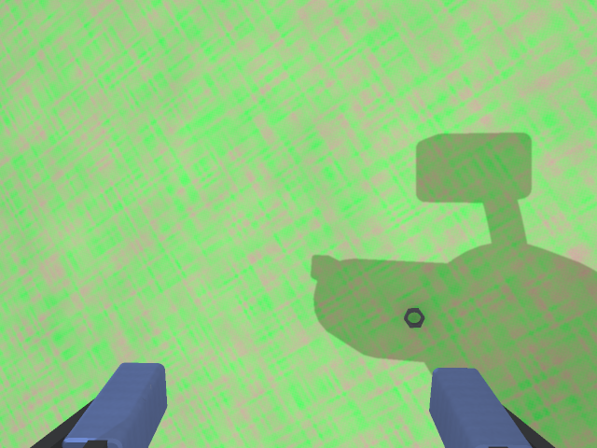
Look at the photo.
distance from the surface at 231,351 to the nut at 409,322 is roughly 4.2 in
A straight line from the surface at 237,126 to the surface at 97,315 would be 5.9 in long.
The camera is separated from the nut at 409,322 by 9.4 in.
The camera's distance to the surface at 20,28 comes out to 11.6 in.
